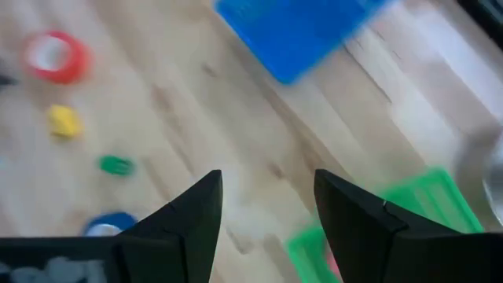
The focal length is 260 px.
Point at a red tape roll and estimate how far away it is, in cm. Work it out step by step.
Position in the image: (56, 58)
Endpoints: (49, 80), (65, 33)
Span in the image = √((65 − 49)² + (80 − 33)²) = 50 px
Physical span ≈ 6.2 cm
Distance from the camera = focal length × physical span / span in the image = 260 × 6.2 / 50 = 32.2 cm
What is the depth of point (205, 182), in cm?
9.0
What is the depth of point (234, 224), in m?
0.29
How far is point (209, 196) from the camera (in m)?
0.08
